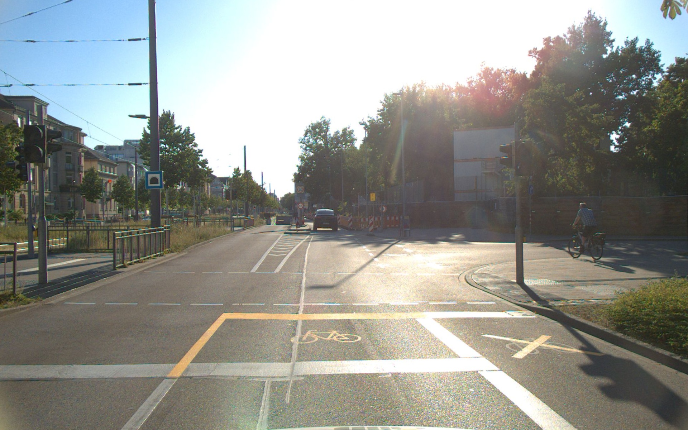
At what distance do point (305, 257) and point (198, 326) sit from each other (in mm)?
11651

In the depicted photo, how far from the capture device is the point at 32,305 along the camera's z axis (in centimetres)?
923

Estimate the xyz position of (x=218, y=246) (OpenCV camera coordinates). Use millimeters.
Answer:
(-5830, 1484, 25776)

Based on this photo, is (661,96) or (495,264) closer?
(495,264)

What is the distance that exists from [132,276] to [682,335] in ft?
38.2

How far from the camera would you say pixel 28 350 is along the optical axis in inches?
252

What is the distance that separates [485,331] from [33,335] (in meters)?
5.81

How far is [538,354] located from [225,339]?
3.71 m

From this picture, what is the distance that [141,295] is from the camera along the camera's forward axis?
35.2ft

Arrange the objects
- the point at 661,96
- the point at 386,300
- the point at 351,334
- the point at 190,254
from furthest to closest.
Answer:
1. the point at 661,96
2. the point at 190,254
3. the point at 386,300
4. the point at 351,334

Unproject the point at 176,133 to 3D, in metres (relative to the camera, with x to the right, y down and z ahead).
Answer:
(-8.80, -3.75, 29.39)

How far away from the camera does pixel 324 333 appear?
7.52m

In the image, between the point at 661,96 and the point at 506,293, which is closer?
the point at 506,293

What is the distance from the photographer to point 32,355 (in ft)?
20.6

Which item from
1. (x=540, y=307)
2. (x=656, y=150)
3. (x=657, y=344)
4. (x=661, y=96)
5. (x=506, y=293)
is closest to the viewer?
(x=657, y=344)

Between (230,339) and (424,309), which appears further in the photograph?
(424,309)

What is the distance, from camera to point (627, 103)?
53.5 metres

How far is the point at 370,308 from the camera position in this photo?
378 inches

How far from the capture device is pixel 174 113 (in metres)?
30.1

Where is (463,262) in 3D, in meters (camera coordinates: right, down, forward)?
(3.62, 1.55, 18.47)

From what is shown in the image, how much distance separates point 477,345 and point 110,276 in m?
9.86

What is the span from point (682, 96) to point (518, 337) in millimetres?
53674

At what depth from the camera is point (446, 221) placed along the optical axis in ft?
159
